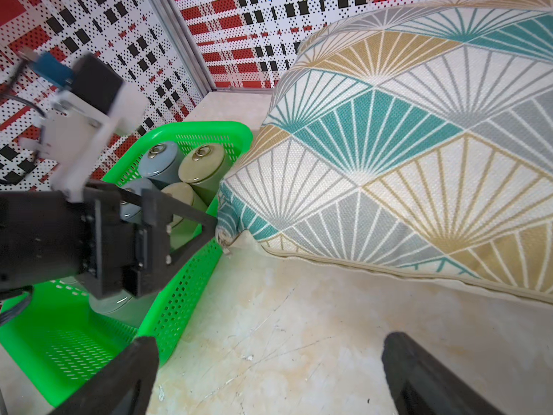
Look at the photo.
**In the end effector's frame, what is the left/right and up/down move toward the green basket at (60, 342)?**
Left by 263 millimeters and down by 185 millimeters.

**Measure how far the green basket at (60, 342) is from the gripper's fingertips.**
352 millimeters.

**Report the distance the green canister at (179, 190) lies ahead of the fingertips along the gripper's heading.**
260 millimeters.

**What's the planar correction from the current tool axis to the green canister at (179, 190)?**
Left by 125 millimeters and down by 37 millimeters.

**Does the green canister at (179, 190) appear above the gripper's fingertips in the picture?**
Yes.

